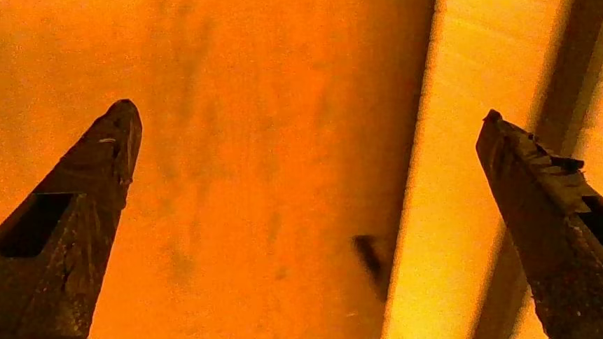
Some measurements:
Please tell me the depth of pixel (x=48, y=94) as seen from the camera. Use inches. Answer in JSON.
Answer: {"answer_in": 16}
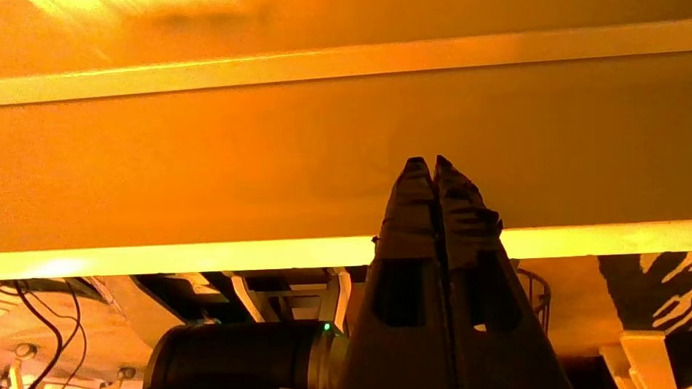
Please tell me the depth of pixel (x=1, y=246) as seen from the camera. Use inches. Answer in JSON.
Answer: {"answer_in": 6}
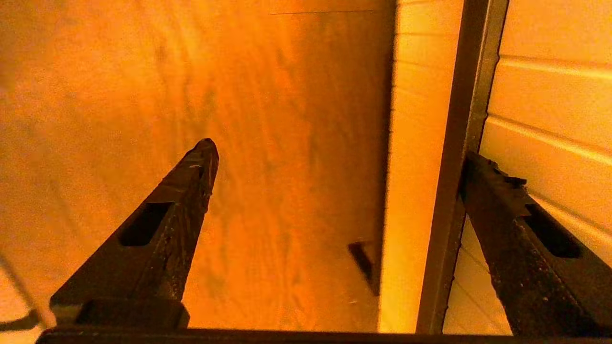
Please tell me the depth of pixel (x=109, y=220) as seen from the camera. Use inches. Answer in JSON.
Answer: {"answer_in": 15}
